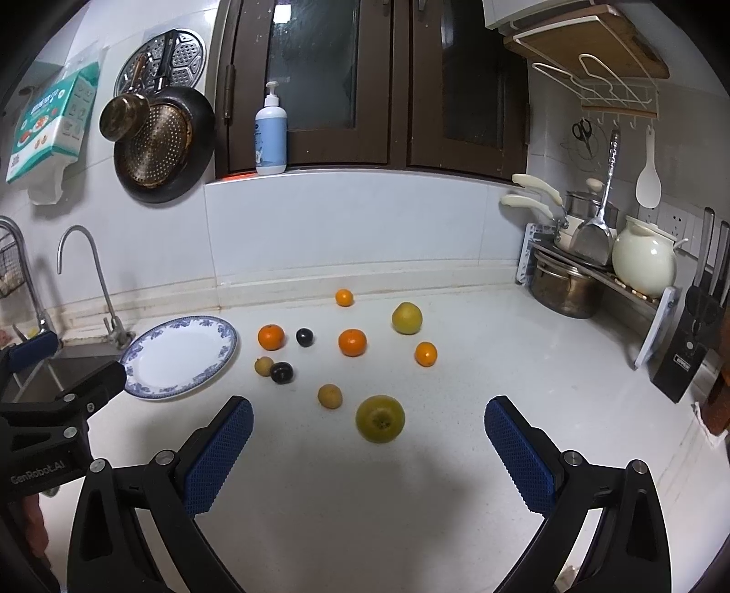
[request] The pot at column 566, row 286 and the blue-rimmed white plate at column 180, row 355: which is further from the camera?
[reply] the pot
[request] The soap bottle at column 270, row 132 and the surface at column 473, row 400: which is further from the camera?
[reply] the soap bottle at column 270, row 132
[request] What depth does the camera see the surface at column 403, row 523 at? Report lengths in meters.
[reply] about 0.188m
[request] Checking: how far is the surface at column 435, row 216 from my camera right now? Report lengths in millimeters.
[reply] about 552mm
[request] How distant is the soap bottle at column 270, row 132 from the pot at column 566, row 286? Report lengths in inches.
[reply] about 26.1in
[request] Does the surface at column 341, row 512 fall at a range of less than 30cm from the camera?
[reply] yes
